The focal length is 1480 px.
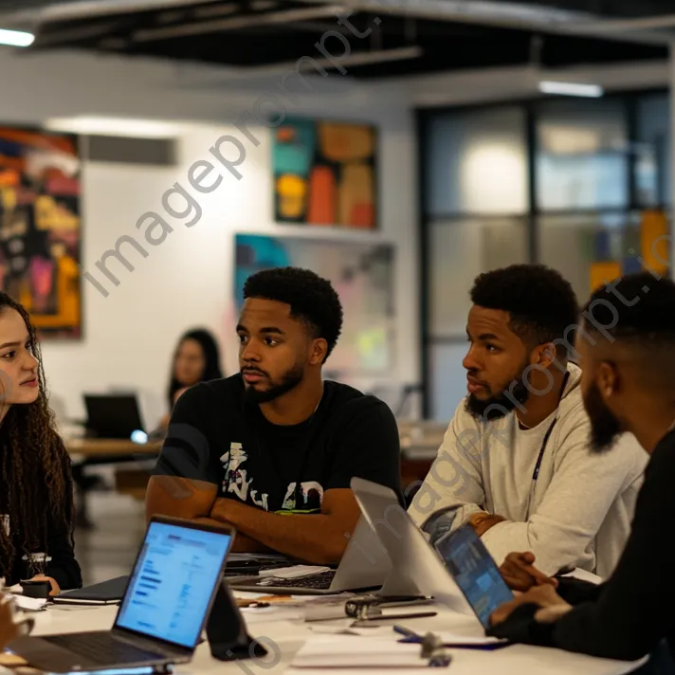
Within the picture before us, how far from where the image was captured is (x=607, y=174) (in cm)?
1301

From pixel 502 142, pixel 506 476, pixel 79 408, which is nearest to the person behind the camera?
pixel 506 476

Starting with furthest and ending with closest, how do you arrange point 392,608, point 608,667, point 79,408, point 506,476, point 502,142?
1. point 502,142
2. point 79,408
3. point 506,476
4. point 392,608
5. point 608,667

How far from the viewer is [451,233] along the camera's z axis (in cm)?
1377

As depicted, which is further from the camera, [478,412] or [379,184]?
[379,184]

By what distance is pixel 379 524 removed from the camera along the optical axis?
2.81m

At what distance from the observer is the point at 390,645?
2.49m

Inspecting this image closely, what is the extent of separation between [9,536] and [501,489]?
1128mm

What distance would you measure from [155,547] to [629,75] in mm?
10819

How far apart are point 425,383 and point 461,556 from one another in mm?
11291

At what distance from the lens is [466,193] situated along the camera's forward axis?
13.7 meters

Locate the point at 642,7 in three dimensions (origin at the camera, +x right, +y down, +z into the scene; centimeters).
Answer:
(218, -236, 1075)

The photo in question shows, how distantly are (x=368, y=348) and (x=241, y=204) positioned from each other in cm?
186

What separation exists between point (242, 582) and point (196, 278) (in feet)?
30.2

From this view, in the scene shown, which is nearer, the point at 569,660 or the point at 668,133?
the point at 569,660

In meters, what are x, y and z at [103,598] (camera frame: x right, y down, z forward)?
(-0.48, 0.53, 2.98)

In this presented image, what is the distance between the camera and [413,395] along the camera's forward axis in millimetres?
13581

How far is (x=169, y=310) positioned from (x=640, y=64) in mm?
4474

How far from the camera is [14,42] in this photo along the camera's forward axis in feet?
29.3

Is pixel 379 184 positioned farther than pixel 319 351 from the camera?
Yes

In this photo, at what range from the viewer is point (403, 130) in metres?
13.8

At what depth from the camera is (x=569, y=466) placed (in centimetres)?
321

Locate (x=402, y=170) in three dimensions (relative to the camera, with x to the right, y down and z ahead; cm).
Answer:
(60, -155, 1382)
